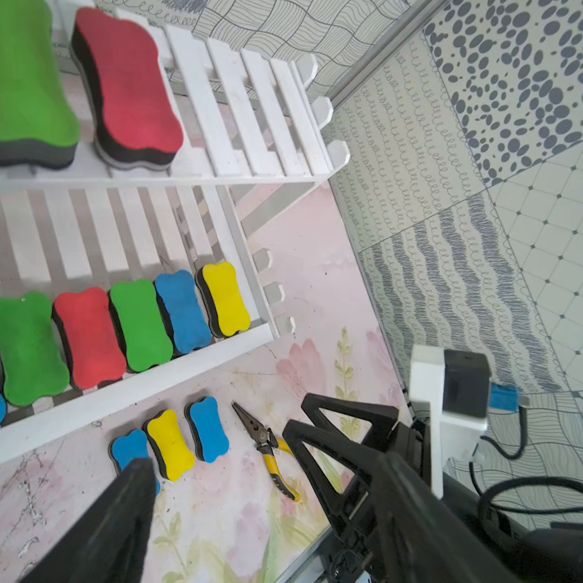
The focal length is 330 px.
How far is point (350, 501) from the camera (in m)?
0.236
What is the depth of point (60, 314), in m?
0.244
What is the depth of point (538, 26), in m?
0.516
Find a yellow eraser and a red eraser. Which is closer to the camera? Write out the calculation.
Yellow eraser: at (174, 456), depth ≈ 39.0 cm
Red eraser: at (82, 310), depth ≈ 25.4 cm
Depths: 25.4 < 39.0
Closer: red eraser
